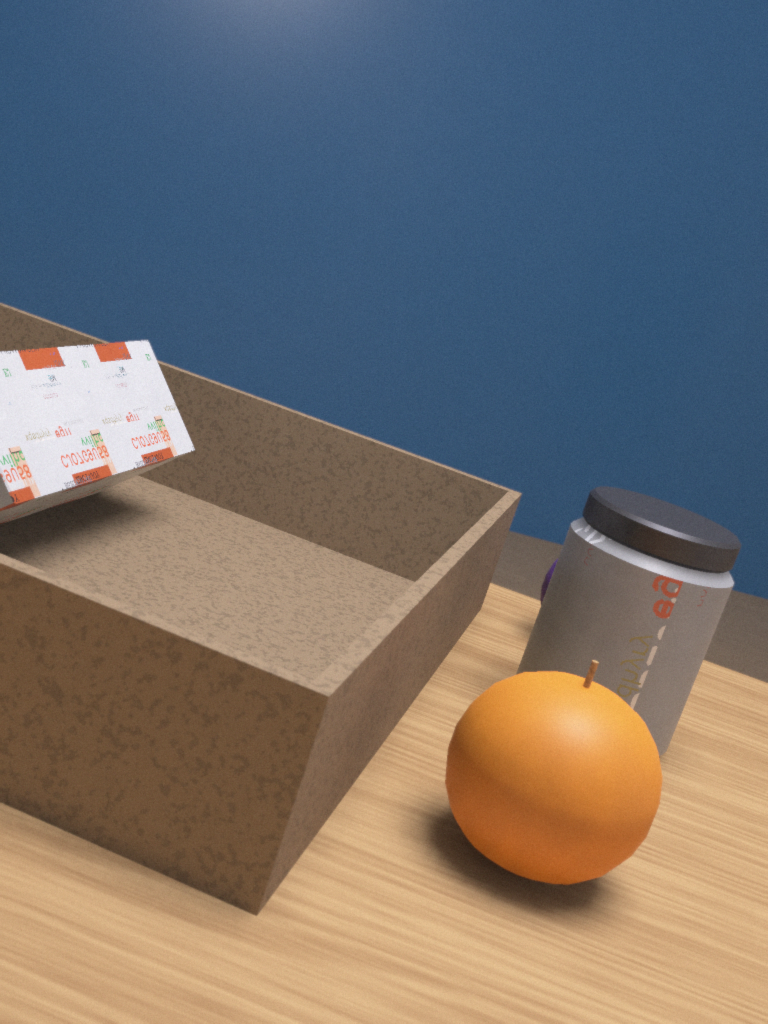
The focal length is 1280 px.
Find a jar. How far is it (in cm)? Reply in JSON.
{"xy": [635, 602], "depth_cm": 57.8}
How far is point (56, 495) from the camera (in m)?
0.599
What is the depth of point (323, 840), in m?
0.446
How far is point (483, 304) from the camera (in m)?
3.762
